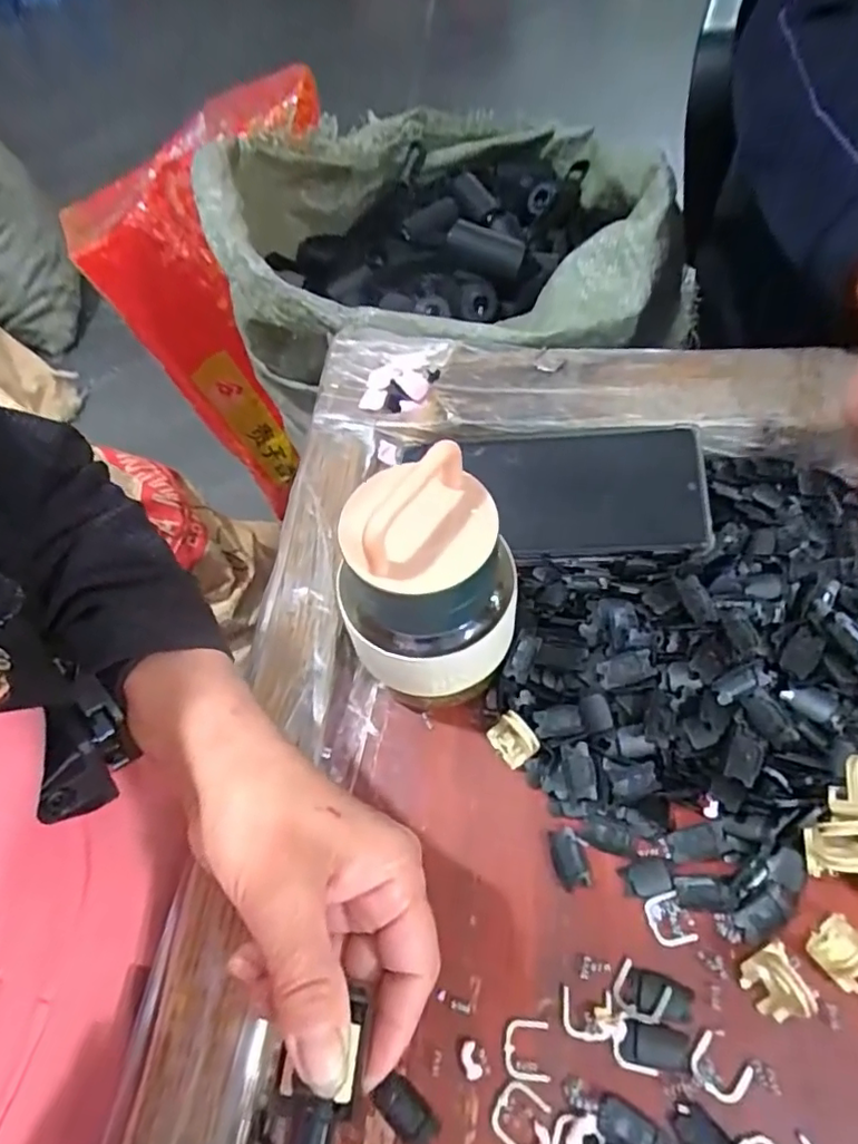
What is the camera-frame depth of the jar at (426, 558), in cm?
26.7
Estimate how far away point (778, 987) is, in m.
0.24
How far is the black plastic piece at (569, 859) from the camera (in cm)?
27.6
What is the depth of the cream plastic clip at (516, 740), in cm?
29.6
